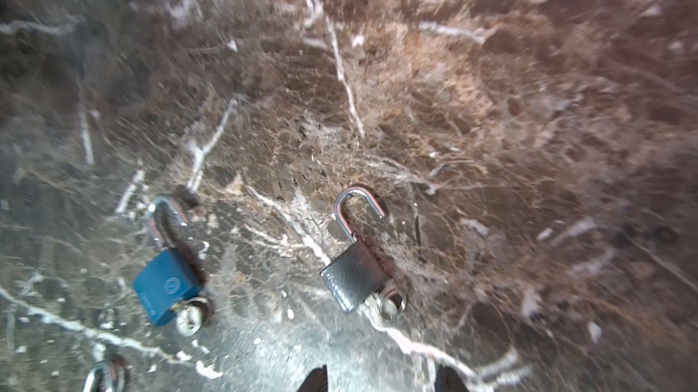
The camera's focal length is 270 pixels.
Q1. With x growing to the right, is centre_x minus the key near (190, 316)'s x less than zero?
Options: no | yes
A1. no

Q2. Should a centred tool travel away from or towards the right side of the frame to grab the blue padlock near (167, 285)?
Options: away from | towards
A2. away from

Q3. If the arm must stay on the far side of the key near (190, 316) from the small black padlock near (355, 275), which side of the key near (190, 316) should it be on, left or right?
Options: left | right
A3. left

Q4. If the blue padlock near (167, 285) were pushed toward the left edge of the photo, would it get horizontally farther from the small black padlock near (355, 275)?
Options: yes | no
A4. yes

